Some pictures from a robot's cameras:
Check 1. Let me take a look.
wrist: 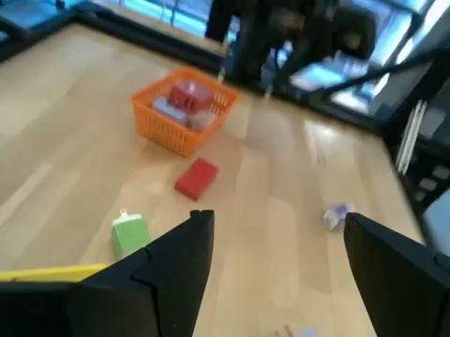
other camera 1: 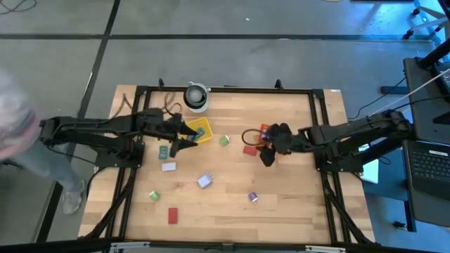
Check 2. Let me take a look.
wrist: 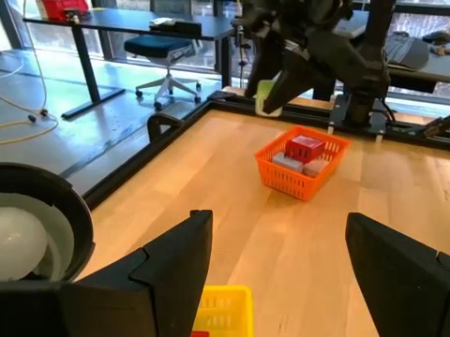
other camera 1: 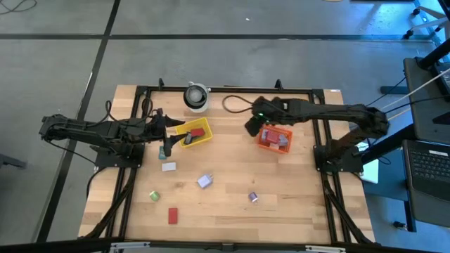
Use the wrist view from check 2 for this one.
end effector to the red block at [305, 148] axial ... 15 inches
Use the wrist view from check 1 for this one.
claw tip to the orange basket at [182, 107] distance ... 14 inches
